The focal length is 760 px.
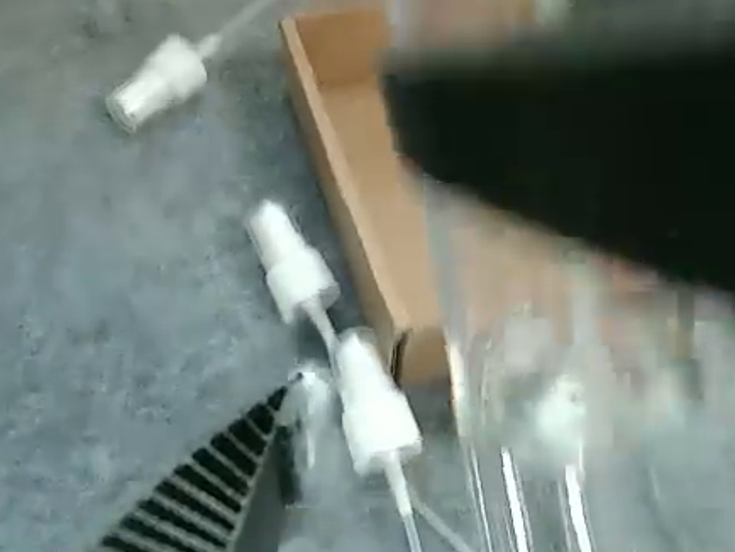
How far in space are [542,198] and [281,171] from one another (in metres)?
0.254

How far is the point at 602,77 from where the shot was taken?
6.7 centimetres

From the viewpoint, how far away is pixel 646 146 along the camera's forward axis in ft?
0.219

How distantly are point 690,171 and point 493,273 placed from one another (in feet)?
0.757

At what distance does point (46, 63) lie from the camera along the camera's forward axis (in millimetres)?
349

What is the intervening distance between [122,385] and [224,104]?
140mm

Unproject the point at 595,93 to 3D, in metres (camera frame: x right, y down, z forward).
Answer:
(0.020, -0.016, 0.068)

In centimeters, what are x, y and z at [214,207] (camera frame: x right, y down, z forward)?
(-6.3, -2.8, 31.0)

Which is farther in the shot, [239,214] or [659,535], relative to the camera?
[239,214]

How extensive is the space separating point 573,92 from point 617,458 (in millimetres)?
202

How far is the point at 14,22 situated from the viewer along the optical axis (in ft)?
1.184

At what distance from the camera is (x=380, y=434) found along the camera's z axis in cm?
23.8

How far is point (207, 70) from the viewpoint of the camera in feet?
1.156

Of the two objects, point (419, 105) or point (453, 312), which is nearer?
point (419, 105)

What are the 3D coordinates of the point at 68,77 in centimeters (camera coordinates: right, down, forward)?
(-13.5, -9.0, 34.5)

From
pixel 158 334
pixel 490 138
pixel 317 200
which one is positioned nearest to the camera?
pixel 490 138

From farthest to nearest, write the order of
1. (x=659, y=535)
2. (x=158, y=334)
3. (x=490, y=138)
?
(x=158, y=334)
(x=659, y=535)
(x=490, y=138)

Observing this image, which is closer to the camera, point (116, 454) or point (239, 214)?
point (116, 454)

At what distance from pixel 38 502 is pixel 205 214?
125 millimetres

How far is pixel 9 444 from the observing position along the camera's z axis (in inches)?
9.91

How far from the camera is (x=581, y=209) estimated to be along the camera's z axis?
7.4 centimetres

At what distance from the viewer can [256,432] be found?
11.7 cm

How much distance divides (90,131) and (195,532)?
270 millimetres
